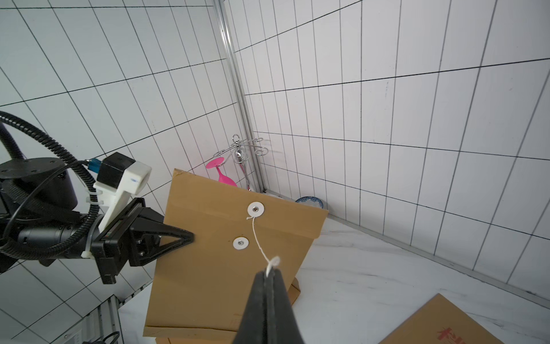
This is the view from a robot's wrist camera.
Prompt: What's the depth of the point at x=105, y=71 in this frame?
Response: About 549 millimetres from the camera.

Prompt: Need depth of the point at x=414, y=253 from the camera.
Response: Depth: 564 millimetres.

Prompt: what depth is the point at x=472, y=297 at
Response: Maybe 448 millimetres.

Prompt: Give the depth of the point at x=282, y=229 relative to the camera.
Response: Around 297 millimetres.

Prompt: At what distance from the camera does the point at x=260, y=230 appear?
Response: It's 296 millimetres away.

